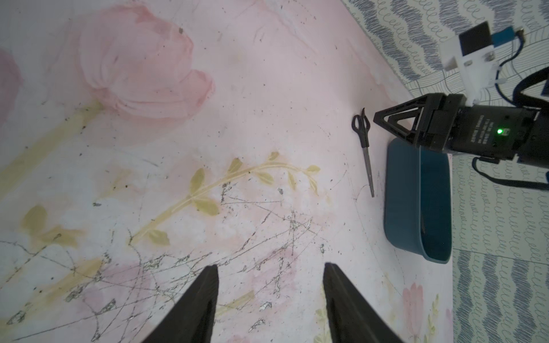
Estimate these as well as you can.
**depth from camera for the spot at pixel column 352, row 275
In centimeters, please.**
Around 32 centimeters.

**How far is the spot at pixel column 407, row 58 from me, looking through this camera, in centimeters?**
49 centimeters from the camera.

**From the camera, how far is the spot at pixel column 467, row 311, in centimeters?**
57 centimeters or so.

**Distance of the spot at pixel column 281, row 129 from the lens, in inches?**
Estimated at 11 inches.

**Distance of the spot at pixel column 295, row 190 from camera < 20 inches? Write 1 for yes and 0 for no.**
1

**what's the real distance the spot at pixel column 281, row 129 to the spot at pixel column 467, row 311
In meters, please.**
It comes to 0.79 meters.

